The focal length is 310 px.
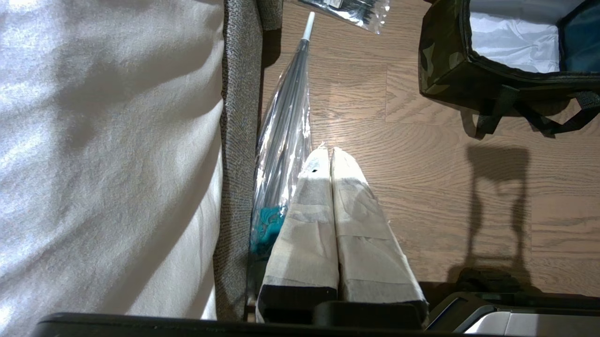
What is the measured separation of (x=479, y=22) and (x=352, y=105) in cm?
33.4

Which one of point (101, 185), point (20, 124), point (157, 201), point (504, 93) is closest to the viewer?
point (20, 124)

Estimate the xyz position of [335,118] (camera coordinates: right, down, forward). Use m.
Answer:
(0.078, -0.119, 0.653)

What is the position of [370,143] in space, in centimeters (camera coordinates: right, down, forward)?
(15.0, -6.4, 64.8)

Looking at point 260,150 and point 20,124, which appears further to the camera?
point 260,150

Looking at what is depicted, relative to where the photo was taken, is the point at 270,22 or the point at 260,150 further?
the point at 260,150

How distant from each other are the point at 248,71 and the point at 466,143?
0.488 m

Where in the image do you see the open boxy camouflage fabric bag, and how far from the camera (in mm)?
[446,60], 555 mm

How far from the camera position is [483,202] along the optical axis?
2.085 ft

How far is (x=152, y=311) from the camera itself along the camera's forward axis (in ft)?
0.602

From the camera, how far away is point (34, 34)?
0.354 ft

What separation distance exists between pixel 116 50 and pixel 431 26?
639mm

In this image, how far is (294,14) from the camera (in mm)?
675

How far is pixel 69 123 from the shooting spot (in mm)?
121

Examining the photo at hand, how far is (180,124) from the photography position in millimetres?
218

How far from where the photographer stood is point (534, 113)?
0.648 metres

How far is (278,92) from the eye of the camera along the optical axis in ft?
2.130

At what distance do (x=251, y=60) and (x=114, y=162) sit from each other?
0.335 m
